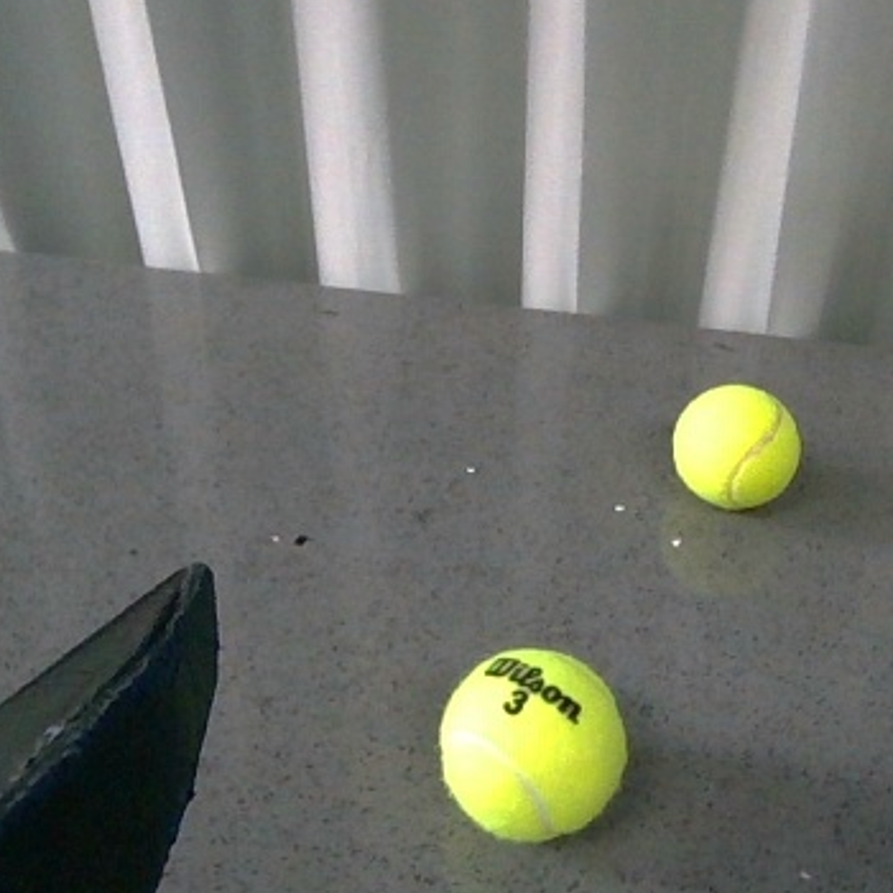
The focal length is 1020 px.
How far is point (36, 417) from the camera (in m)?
0.61
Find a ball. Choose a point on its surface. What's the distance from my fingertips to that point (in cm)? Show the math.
Where the fingertips would meet: pixel (621, 610), depth ≈ 10.2 cm
Ball: pixel (537, 751), depth ≈ 34.9 cm
Ahead = object depth - fingertip depth = 34.9 - 10.2 = 24.7 cm
Right of the fingertips ≈ -0.7 cm
Down from the fingertips ≈ 10.1 cm
Straight-line distance = sqrt(ahead^2 + right^2 + down^2) = sqrt(24.7^2 + (-0.7)^2 + 10.1^2) = 26.7 cm
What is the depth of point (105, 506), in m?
0.54
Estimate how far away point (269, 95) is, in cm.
72.0
